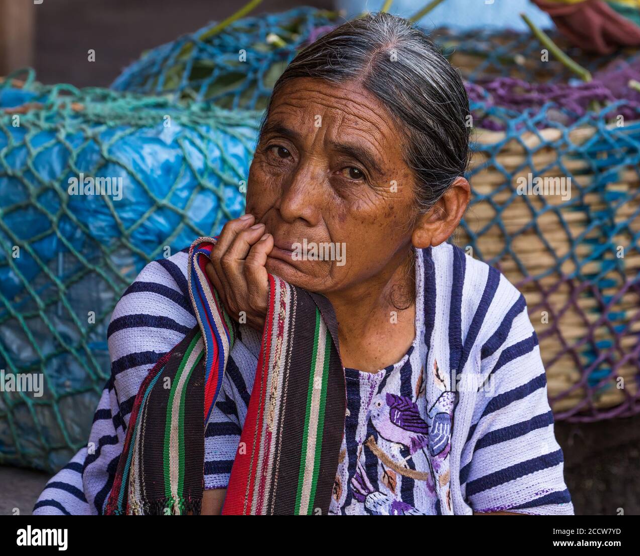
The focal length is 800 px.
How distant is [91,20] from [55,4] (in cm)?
40

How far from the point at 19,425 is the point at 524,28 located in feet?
10.5

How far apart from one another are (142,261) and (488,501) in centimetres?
132

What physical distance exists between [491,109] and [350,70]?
52.1 inches

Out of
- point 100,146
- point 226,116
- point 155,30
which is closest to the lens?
point 100,146

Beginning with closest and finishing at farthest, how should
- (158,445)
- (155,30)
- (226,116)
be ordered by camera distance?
(158,445)
(226,116)
(155,30)

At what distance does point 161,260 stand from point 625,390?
1969 millimetres

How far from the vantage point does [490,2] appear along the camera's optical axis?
3965 millimetres

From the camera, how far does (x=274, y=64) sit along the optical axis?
3.50 m

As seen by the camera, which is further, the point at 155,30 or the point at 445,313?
the point at 155,30

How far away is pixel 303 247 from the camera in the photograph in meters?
1.59

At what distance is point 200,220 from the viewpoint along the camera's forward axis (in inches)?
102

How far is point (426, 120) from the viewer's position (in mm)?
1647

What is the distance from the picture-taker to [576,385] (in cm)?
290

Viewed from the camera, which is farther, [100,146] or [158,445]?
[100,146]

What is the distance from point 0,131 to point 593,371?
2.24 metres

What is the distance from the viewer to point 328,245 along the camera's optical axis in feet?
5.26

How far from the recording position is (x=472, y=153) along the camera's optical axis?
6.73 feet

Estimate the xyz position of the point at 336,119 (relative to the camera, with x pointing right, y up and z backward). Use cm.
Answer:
(3, 32, -160)

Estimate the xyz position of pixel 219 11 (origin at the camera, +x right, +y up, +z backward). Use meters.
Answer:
(-1.01, 2.67, -7.96)

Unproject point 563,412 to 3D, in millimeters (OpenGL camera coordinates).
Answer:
(900, -498, -2942)

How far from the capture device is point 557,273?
283cm

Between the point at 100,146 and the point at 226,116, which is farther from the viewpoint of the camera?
the point at 226,116
